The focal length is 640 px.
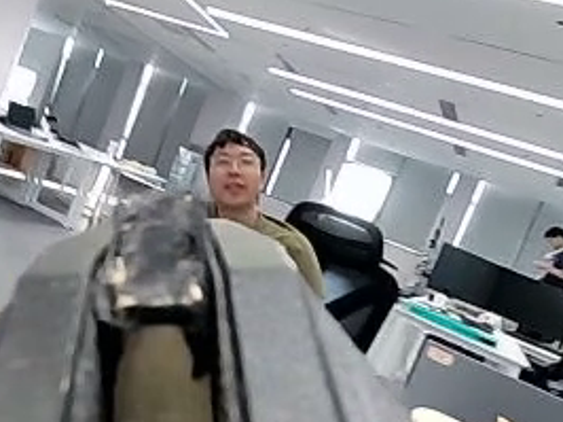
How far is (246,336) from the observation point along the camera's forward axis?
67 mm

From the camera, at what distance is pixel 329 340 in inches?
2.79

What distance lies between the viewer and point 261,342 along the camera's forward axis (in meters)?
0.067

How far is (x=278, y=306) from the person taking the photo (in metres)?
0.072

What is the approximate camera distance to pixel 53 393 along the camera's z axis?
61 millimetres

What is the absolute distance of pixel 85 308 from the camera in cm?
7.0

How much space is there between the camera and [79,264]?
7.7 cm
